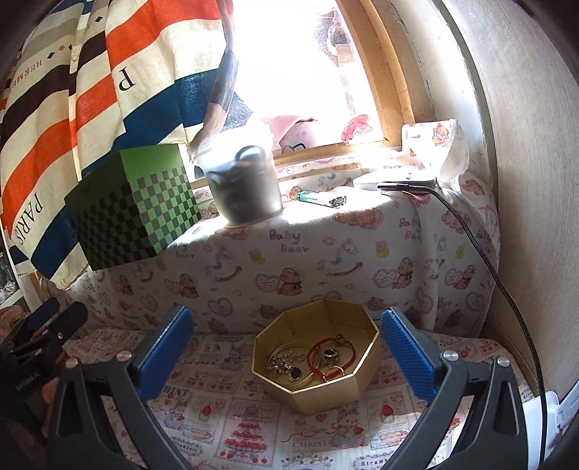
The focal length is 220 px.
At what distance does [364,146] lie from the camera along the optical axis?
315mm

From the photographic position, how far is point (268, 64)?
33.2 centimetres

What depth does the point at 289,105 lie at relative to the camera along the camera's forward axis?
1.181 ft

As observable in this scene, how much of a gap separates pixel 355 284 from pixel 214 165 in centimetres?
20.0

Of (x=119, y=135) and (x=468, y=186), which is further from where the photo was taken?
(x=119, y=135)

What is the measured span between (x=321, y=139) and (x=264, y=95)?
14.2cm

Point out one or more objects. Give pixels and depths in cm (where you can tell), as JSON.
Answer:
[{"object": "lighter", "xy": [308, 197], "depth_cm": 25.7}, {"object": "gold octagonal box", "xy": [318, 391], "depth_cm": 13.9}, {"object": "grey jar", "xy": [246, 188], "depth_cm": 22.6}, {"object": "green checkered cube", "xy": [134, 206], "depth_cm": 20.0}, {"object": "red cord bracelet", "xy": [326, 356]}, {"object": "black cable", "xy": [489, 268]}]

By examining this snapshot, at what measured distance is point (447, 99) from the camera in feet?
0.643

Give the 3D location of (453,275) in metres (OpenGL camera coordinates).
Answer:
(0.203, -0.039, -0.215)

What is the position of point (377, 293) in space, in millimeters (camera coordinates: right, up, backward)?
(102, -56, -232)

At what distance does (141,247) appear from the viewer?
22.2cm

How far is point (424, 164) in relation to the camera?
25.0cm

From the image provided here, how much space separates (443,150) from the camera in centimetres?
20.5

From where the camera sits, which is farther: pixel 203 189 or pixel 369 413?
pixel 203 189

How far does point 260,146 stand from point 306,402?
24.4 cm

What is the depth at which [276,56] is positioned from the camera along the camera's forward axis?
1.062 feet

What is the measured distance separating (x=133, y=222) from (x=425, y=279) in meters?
0.332

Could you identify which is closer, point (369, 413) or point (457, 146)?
point (369, 413)
